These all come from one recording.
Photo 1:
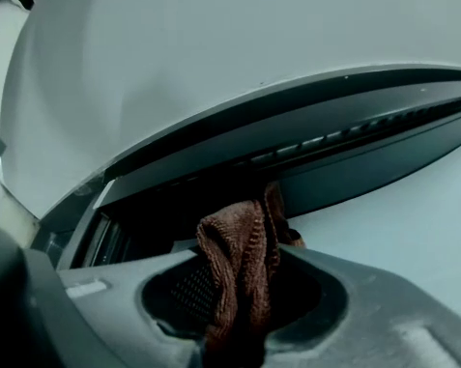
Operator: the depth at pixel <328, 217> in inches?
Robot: Close to 4.6 in.
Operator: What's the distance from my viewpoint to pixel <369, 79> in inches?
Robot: Maybe 3.0 in.
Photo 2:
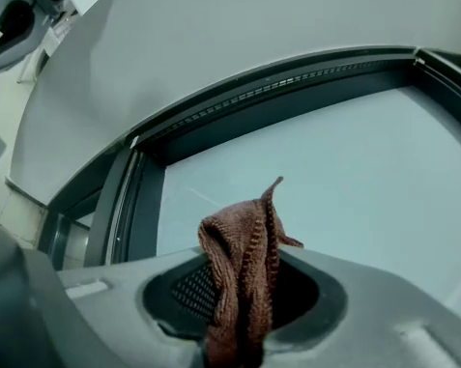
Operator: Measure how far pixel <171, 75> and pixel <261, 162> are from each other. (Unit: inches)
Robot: Straight line: 10.5 in.
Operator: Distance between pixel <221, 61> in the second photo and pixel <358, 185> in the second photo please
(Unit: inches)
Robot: approx 13.2 in
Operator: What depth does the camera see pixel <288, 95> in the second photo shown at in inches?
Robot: Pixel <288, 95> in the second photo shown sits about 9.1 in away.
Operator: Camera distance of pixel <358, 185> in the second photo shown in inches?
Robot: 6.4 in from the camera.
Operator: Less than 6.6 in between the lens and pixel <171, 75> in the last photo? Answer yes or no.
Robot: no
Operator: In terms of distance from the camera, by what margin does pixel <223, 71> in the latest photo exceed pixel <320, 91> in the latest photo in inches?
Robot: It's 1.5 in deeper.
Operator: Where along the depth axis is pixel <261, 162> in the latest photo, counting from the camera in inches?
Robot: The camera is 9.6 in from pixel <261, 162> in the latest photo.
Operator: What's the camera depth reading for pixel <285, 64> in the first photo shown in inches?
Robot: Pixel <285, 64> in the first photo shown sits about 4.2 in away.
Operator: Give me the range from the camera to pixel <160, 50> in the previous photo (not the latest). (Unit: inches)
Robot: Around 4.1 in.
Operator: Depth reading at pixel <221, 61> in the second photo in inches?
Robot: Pixel <221, 61> in the second photo sits about 9.5 in away.
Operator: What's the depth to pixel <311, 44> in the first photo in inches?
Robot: It's 3.5 in away.
